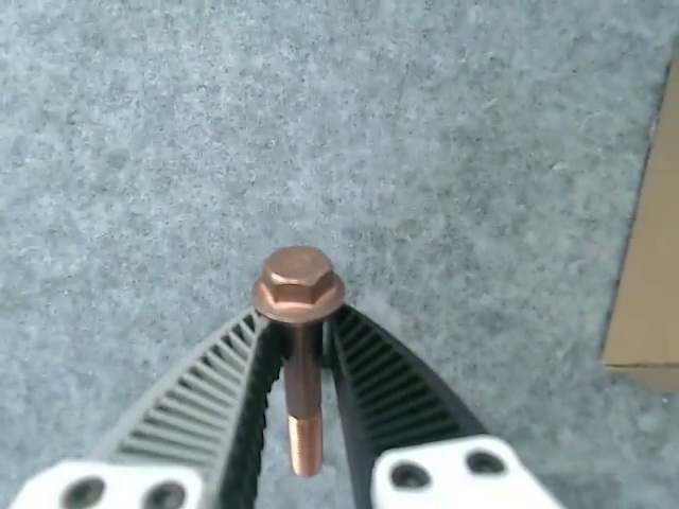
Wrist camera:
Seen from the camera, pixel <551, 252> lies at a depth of 18.1 cm.
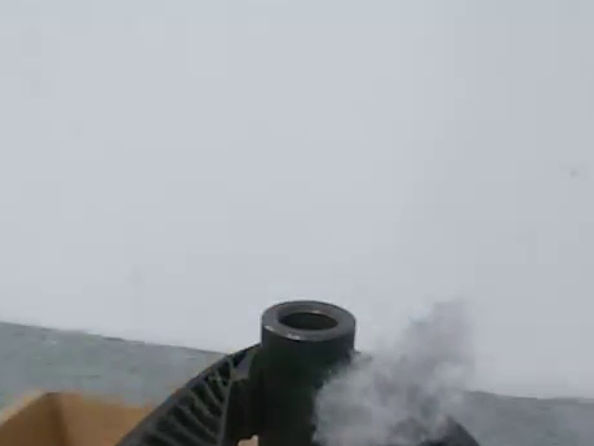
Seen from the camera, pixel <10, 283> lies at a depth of 35.9 cm.
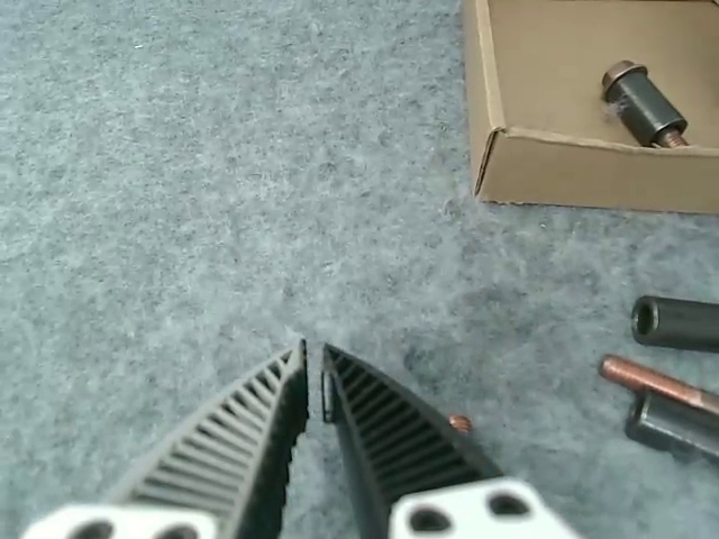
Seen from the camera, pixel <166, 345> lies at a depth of 18.1 cm.
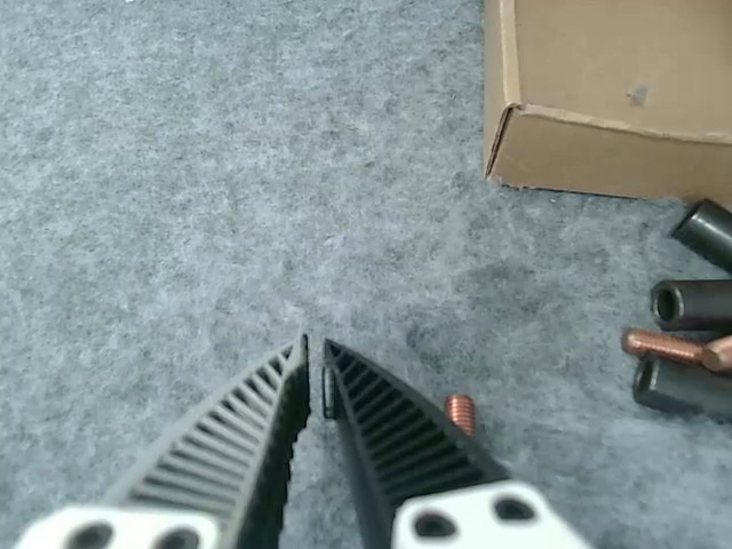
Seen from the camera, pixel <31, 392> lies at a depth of 16.8 cm.
